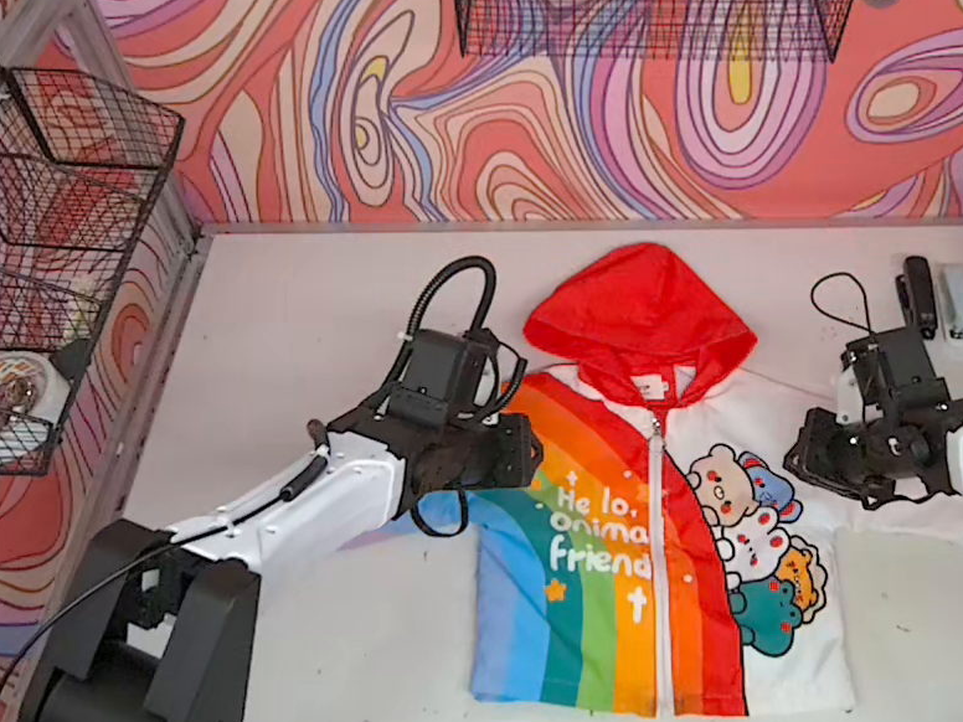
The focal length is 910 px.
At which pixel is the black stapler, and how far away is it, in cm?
(918, 300), 110.1 cm
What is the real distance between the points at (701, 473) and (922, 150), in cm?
53.4
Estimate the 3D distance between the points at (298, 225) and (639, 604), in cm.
71.5
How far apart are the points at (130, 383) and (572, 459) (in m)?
0.566
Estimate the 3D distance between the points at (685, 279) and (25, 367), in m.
0.715
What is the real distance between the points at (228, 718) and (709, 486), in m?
0.588
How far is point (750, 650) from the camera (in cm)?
86.1
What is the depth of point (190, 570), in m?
0.483
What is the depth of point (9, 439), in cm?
66.8
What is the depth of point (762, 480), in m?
0.968
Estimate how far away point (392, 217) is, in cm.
125.0
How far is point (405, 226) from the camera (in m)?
1.257
